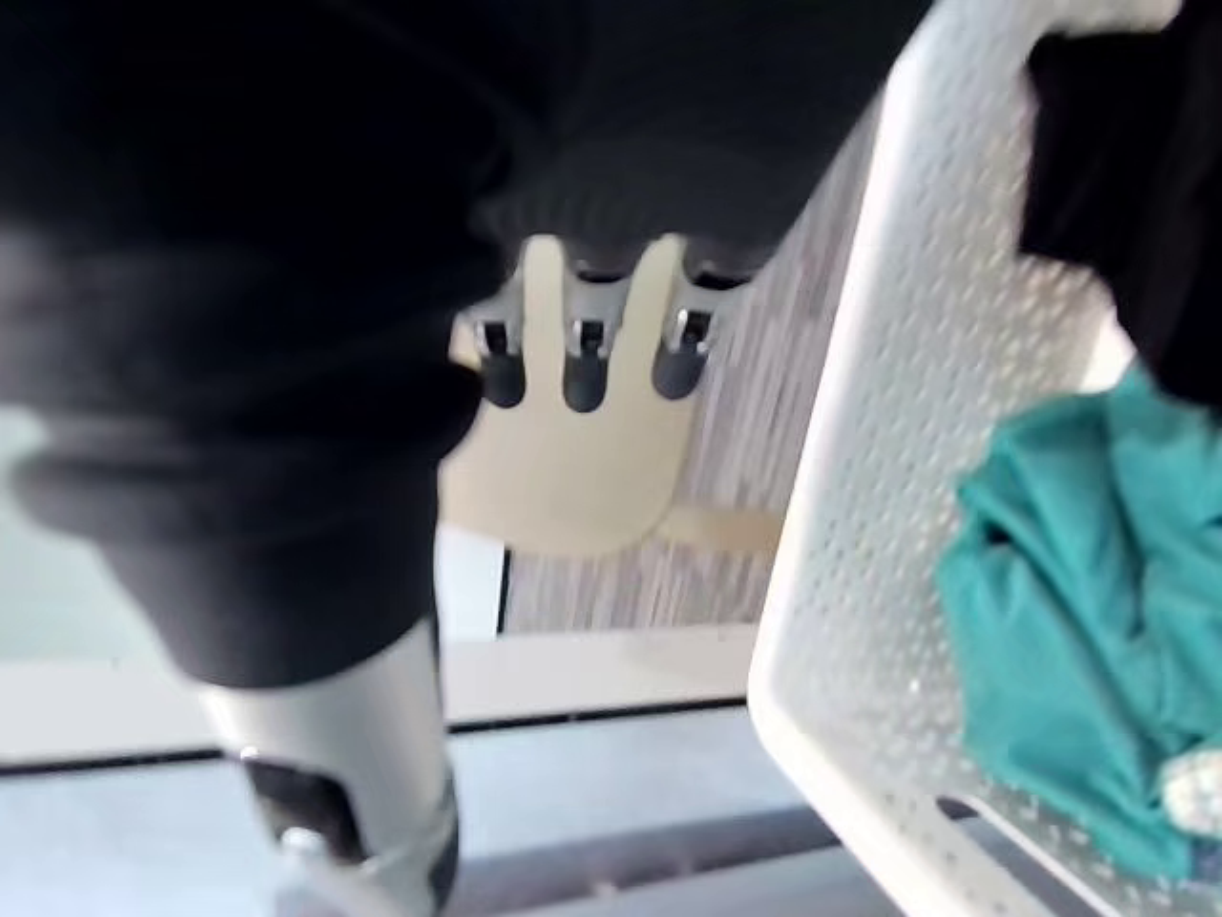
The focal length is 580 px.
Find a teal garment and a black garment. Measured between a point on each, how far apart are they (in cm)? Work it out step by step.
Teal garment: at (1131, 476), depth ≈ 23.8 cm
Black garment: at (260, 195), depth ≈ 4.5 cm
Gap in the image plane ≈ 24.8 cm
Depth gap = 23.8 - 4.5 = 19.3 cm
Distance = √(gap in the image plane² + depth gap²) = √(24.8² + 19.3²) = 31.4 cm
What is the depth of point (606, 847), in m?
0.467
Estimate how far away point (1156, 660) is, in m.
0.226
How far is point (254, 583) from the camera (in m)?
0.063
